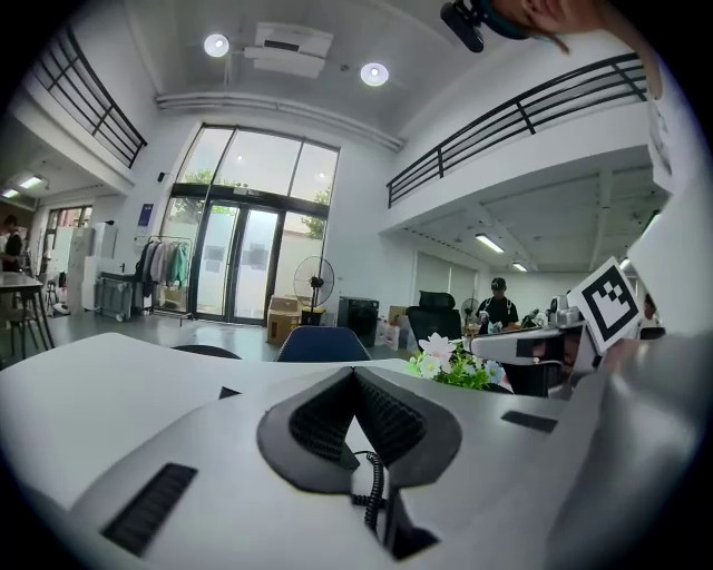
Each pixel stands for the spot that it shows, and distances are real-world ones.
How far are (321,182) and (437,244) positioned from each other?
3.37 m

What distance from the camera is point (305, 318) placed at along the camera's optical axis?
2.89m

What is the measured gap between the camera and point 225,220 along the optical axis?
273.5cm

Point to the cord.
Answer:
(377, 491)

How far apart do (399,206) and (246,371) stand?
3.42 metres

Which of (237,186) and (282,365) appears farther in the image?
(237,186)

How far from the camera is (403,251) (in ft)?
12.74

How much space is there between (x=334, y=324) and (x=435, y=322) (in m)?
2.19

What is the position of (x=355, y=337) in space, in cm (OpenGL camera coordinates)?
(1.5, -24.6, -75.7)

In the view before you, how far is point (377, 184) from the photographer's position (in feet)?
11.86

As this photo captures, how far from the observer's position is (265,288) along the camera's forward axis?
10.062 feet

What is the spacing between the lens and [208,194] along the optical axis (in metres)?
2.52

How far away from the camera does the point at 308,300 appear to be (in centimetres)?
263.9

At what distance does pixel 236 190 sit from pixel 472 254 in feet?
20.35

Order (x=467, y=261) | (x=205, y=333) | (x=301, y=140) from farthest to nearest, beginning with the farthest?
(x=467, y=261) → (x=301, y=140) → (x=205, y=333)

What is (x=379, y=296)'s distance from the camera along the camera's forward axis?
3634mm

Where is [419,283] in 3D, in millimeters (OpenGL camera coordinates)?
(1687, 39, -4085)

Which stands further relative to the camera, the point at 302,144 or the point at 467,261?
the point at 467,261
